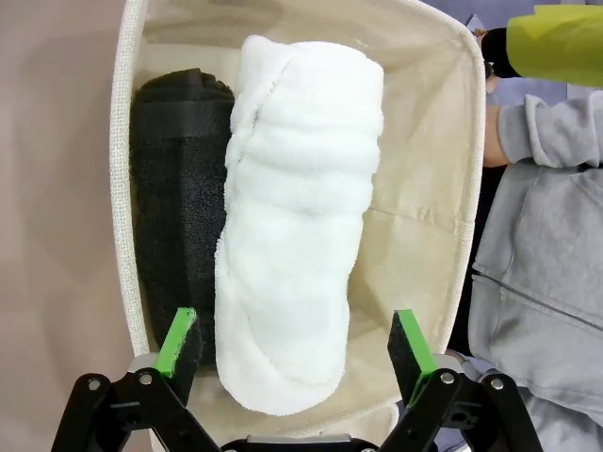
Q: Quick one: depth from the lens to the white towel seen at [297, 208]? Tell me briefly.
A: Close to 15.9 cm.
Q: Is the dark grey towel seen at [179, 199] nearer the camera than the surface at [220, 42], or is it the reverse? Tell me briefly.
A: the dark grey towel seen at [179, 199]
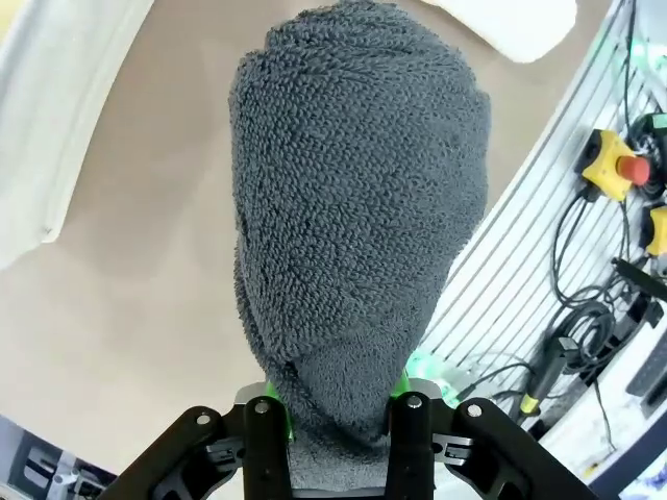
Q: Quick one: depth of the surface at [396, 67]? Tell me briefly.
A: Close to 7.2 cm.
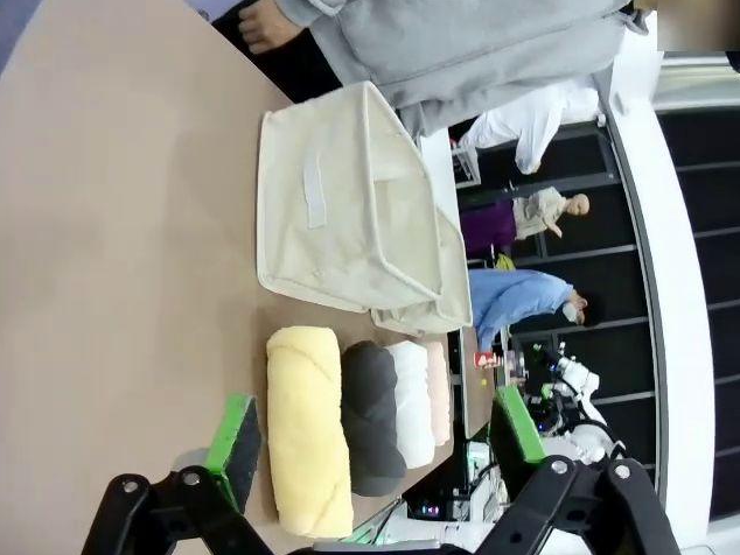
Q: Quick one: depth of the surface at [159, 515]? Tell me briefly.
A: Close to 8.2 cm.
